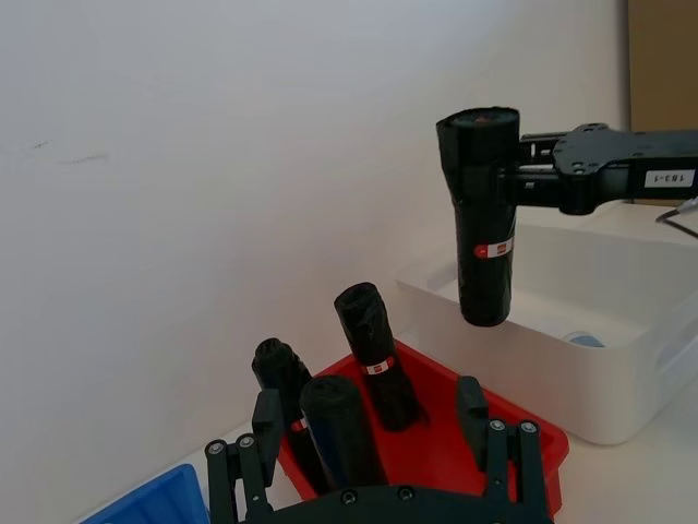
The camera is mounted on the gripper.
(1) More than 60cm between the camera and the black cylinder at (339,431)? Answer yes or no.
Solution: No.
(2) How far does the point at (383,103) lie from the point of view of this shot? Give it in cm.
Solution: ~55.4cm.
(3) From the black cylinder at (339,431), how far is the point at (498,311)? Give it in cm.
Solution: ~14.9cm.
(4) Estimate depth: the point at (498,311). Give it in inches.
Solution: ~12.9in.
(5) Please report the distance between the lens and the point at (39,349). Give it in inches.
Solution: ~16.3in.
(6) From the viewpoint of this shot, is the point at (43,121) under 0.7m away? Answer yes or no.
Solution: Yes.
